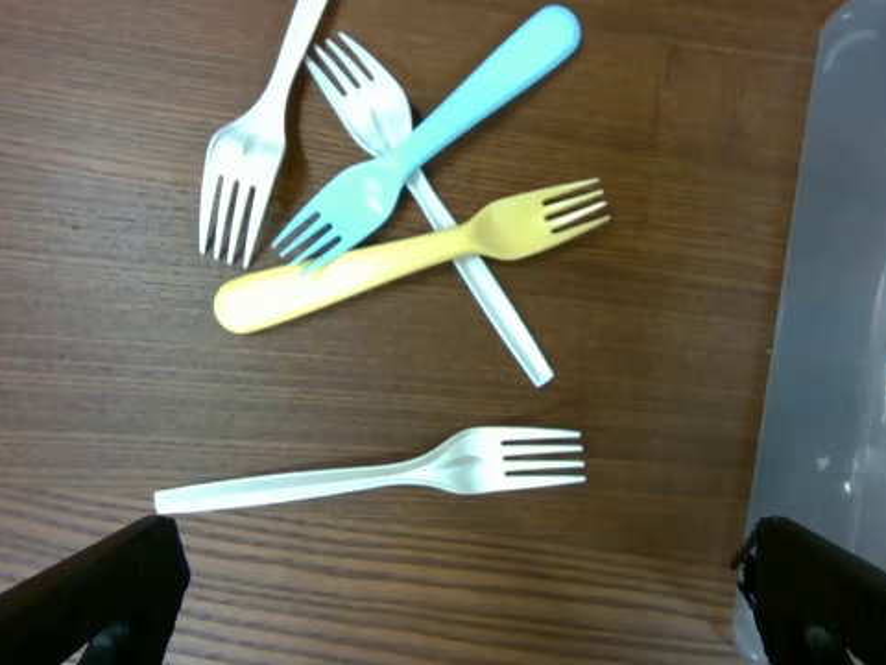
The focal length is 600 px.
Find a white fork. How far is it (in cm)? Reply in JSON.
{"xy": [467, 468], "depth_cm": 24.1}
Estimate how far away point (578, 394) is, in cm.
25.0
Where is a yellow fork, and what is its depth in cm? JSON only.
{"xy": [514, 229], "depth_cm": 24.1}
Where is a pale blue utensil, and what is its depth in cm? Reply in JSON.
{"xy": [346, 213], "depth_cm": 23.1}
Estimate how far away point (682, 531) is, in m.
0.252
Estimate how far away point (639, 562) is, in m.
0.250
